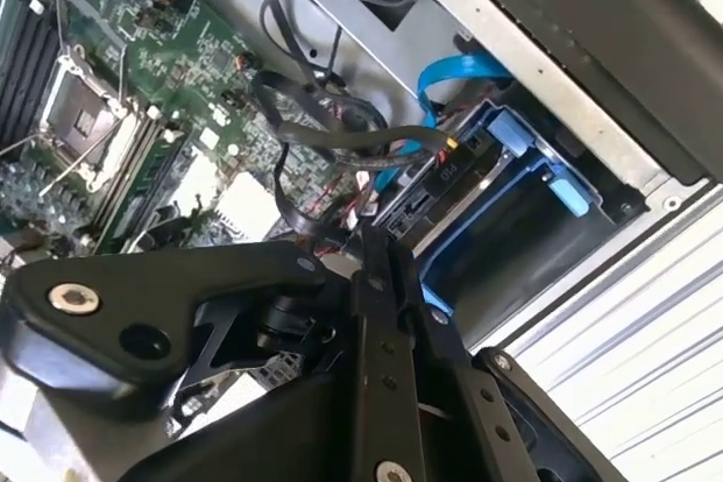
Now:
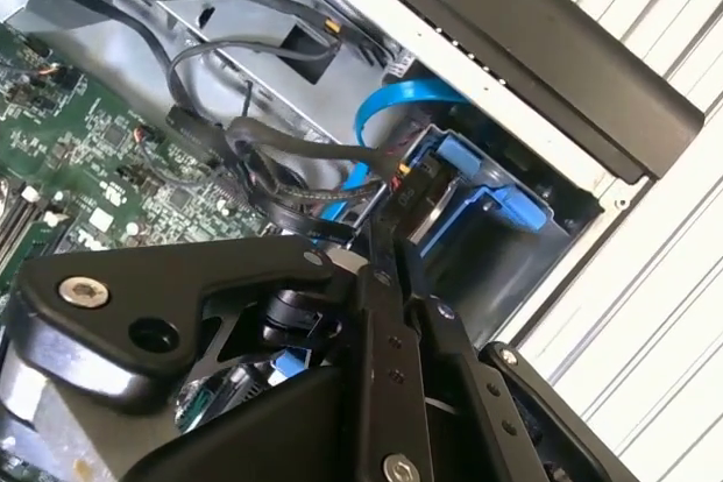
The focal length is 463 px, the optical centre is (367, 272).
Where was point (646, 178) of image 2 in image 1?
[706, 181]
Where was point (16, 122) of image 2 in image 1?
[143, 43]
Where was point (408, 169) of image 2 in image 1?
[455, 144]
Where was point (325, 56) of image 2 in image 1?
[404, 3]
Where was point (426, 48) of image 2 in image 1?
[483, 24]
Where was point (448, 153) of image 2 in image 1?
[497, 131]
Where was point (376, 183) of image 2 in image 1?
[429, 151]
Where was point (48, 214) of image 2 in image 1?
[167, 132]
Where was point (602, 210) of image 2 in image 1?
[647, 208]
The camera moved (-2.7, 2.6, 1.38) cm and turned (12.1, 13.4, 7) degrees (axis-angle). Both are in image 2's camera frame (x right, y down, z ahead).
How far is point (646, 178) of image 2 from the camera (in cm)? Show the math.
In image 1: (706, 181)
Lens distortion: small
With the camera's turn undone = (706, 181) rotated by (-12.1, -13.4, -7) degrees = (550, 256)
Shift in x = 550 − 646 = -96 px
Pixels from centre = 550 − 367 = 183 px
Depth = (focal length × move right − pixels from centre × move ahead) ÷ shift = (463 × (-2.7) − 183 × 1.38) ÷ (-96) = (-1250.1 − 252.54) ÷ (-96) = -1502.64 ÷ (-96) = 15.7 cm
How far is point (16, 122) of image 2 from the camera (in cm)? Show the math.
In image 1: (143, 43)
Lens distortion: small
With the camera's turn undone = (143, 43) rotated by (-12.1, -13.4, -7) degrees = (-9, 166)
Shift in y = 166 − 122 = 44 px
Pixels from centre = 166 − 272 = -106 px
Depth = (focal length × move down − pixels from centre × move ahead) ÷ shift = (463 × 2.6 − (-106) × 1.38) ÷ 44 = (1203.8 − (-146.28)) ÷ 44 = 1350.08 ÷ 44 = 30.7 cm
